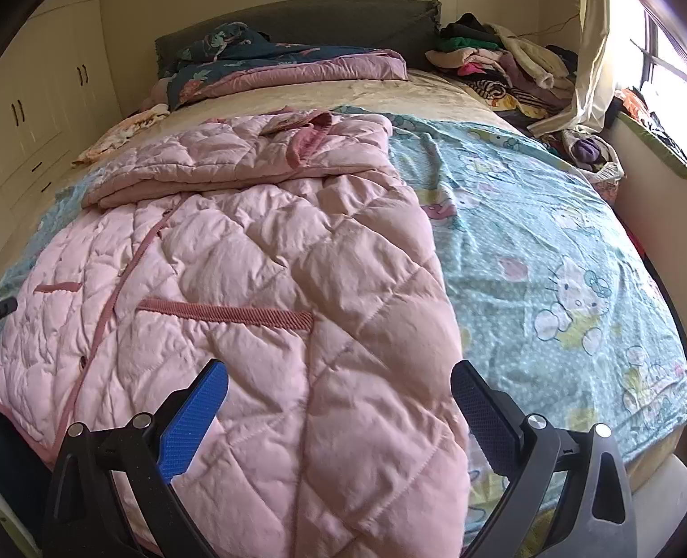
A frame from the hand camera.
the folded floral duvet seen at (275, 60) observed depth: 38.8 inches.
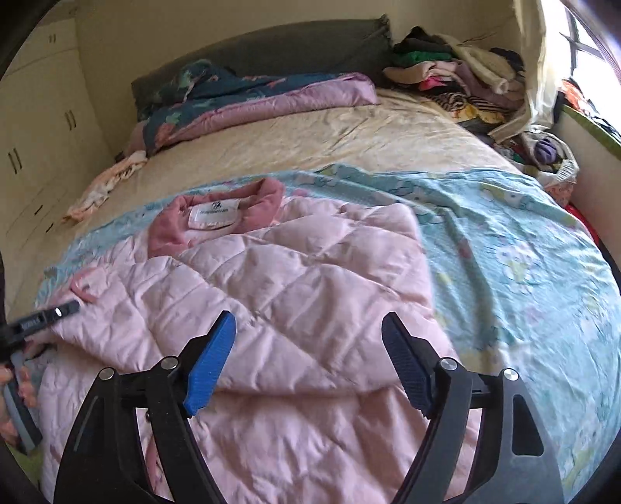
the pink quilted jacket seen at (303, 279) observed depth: 8.1 inches.
